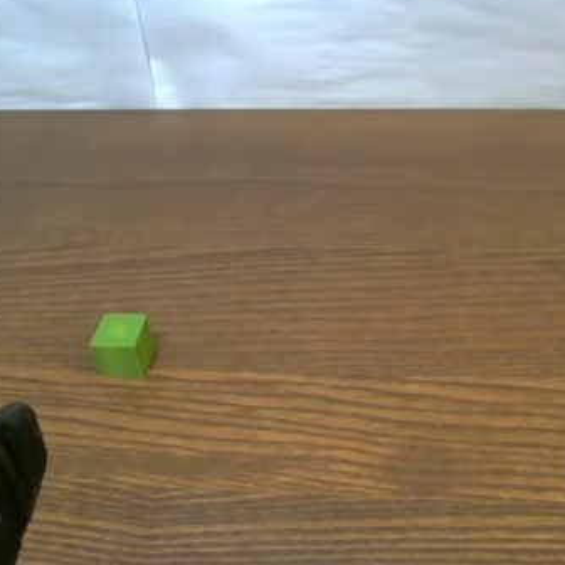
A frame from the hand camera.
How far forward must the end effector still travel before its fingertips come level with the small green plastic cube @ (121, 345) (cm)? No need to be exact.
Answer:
18cm
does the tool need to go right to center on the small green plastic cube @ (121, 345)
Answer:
no
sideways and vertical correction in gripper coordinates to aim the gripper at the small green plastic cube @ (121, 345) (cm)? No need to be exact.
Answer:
11cm left / 11cm down
